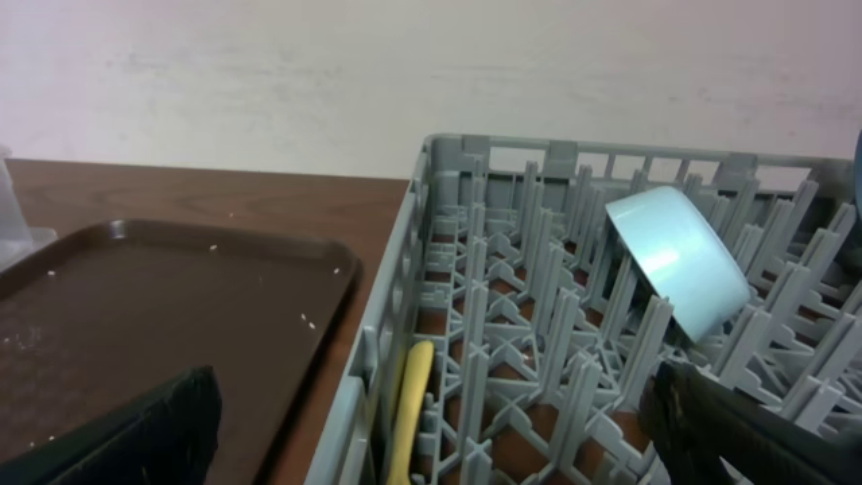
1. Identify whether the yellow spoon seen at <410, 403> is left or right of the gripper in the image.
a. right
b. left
b
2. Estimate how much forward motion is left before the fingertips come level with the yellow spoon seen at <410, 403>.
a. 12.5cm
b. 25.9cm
a
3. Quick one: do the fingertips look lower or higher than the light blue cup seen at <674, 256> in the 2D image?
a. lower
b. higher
a
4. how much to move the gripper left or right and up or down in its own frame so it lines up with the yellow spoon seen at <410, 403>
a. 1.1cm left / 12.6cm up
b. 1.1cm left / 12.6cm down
b
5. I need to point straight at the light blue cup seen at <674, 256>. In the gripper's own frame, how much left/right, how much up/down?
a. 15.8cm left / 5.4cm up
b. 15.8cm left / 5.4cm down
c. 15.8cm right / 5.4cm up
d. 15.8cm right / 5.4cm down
d
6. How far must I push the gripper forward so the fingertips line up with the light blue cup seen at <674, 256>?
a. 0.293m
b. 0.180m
b
